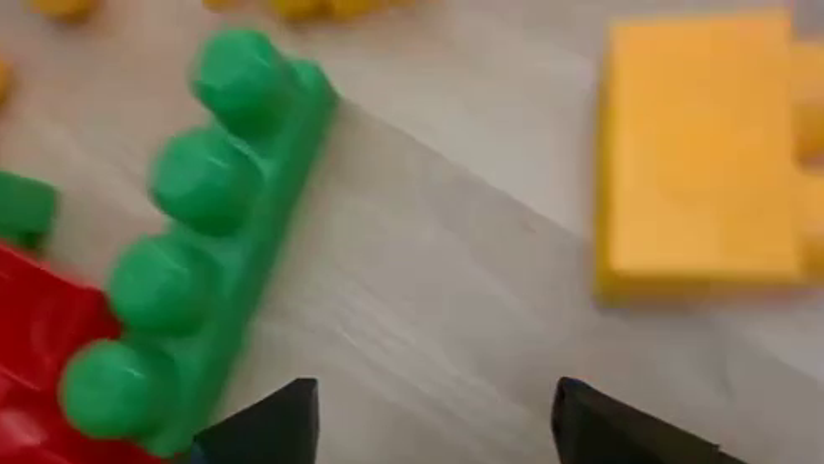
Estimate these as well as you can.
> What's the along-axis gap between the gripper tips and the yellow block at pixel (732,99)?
35 millimeters
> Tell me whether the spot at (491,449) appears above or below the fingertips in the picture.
below
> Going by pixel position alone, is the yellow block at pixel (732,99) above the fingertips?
yes
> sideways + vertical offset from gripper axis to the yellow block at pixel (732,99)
right: 67 millimeters, up: 56 millimeters
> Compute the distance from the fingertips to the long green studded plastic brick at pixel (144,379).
85 millimeters
